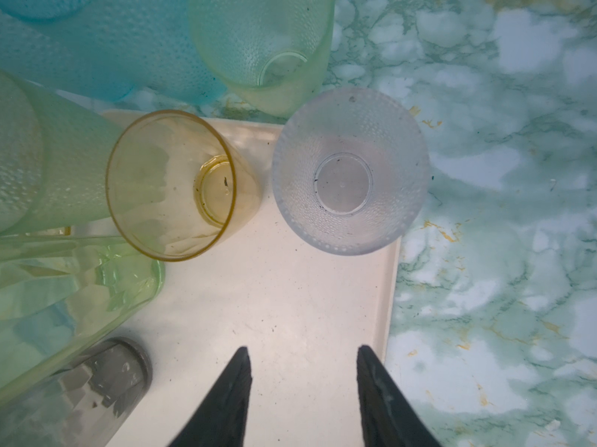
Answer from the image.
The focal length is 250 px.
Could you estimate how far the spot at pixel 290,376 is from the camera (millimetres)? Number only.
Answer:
211
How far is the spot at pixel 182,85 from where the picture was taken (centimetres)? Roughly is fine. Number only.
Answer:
17
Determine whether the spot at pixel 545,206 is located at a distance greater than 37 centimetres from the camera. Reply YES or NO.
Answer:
NO
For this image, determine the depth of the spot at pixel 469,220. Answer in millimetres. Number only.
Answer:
187
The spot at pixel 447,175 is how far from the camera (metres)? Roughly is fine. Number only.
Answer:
0.19
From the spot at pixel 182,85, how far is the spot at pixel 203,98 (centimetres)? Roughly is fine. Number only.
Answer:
3
